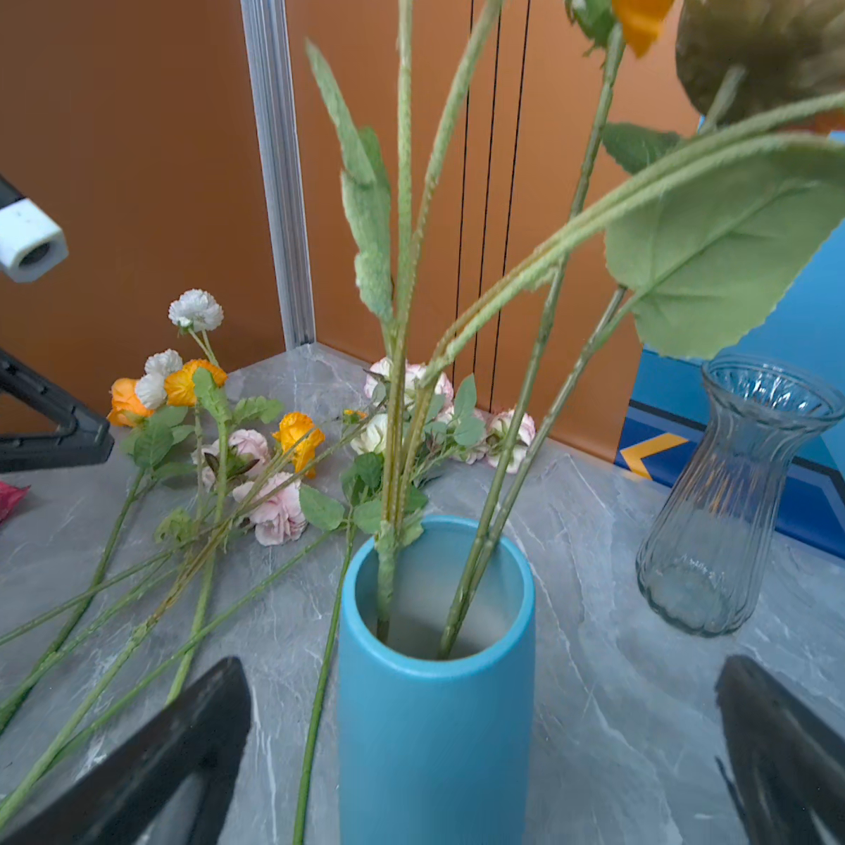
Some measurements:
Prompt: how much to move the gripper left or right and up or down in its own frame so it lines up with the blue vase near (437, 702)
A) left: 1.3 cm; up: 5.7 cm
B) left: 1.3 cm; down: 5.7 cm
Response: B

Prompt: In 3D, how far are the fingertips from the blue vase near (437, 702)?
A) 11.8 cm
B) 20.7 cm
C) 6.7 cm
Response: C

